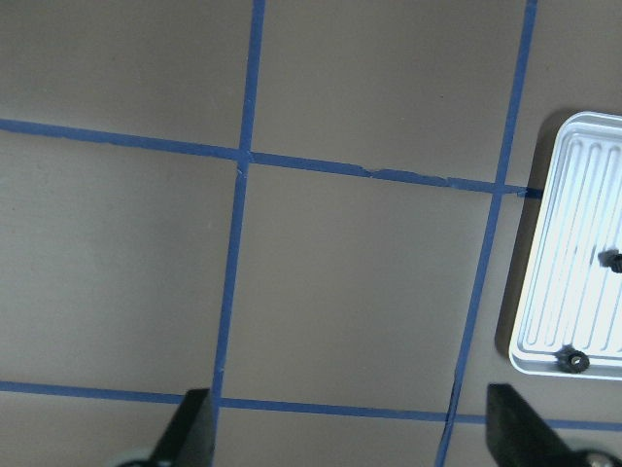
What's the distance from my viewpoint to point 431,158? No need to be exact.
417 millimetres

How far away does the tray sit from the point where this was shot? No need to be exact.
447 millimetres

